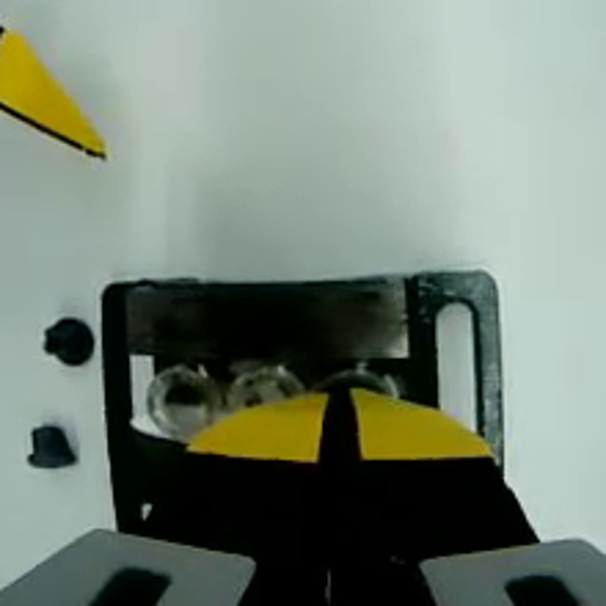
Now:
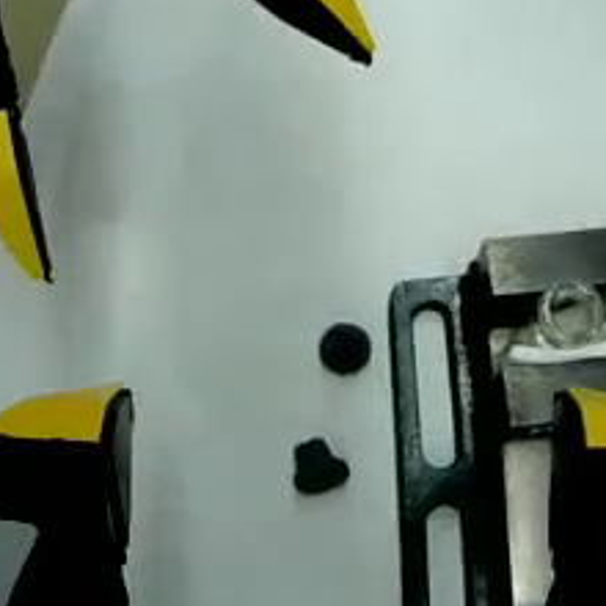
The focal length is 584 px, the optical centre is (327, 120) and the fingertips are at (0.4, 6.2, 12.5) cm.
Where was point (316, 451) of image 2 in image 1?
[48, 437]
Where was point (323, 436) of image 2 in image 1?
[54, 422]
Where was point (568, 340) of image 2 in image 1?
[185, 423]
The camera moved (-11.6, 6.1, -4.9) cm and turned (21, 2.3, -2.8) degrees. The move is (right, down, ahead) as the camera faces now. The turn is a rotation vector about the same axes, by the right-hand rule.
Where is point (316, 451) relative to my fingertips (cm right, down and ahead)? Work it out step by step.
In image 1: (48, 437)
Lens distortion: too large to triangulate
Depth by eye ≈ 16.8 cm
Right of the camera ≈ -0.4 cm
Down from the camera ≈ 10.7 cm
Offset = (right, down, depth) − fingertips = (-0.4, 10.7, 16.8) − (0.4, 6.2, 12.5) = (-0.8, 4.5, 4.3) cm
Would closing now pinch that exact spot? no
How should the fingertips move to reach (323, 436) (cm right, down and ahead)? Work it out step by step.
In image 1: (54, 422)
Lens distortion: too large to triangulate
Depth by eye ≈ 18.0 cm
Right of the camera ≈ -0.1 cm
Down from the camera ≈ 10.8 cm
Offset = (right, down, depth) − fingertips = (-0.1, 10.8, 18.0) − (0.4, 6.2, 12.5) = (-0.5, 4.6, 5.5) cm
Would closing now pinch that exact spot? no
